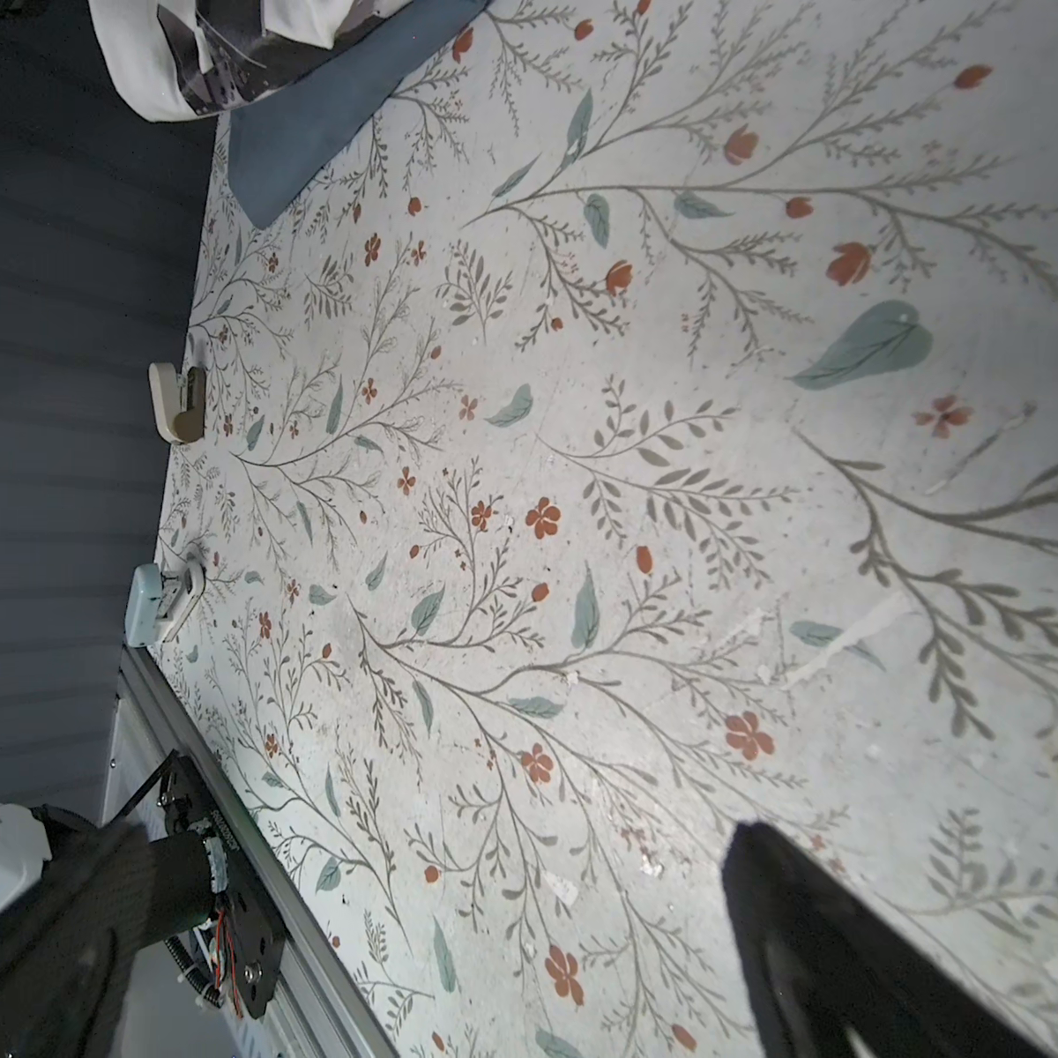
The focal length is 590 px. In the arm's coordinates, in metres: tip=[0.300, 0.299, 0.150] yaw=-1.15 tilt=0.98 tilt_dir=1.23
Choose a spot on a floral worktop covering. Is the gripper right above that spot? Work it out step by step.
Floral worktop covering: pixel (748, 465)
Where the gripper would land: (753, 729)
Gap right in the image ≈ 0.006 m
Gap up in the image ≈ 0.079 m
Image right, in the arm's axes = (cos(yaw), sin(yaw)) = (cos(-1.15), sin(-1.15)) = (0.408, -0.913)
Image up, in the arm's axes = (-sin(yaw), cos(yaw)) = (0.913, 0.408)
Move = gap right * image right + gap up * image up = 0.006 * (0.408, -0.913) + 0.079 * (0.913, 0.408) = (0.075, 0.027) m
New position = tip + move = (0.300, 0.299) + (0.075, 0.027) = (0.375, 0.326) m
Length of the move = sqrt(0.075^2 + 0.027^2) = 0.080 m
Lined up (within 0.02 m)? 0.080 >= 0.02, so no
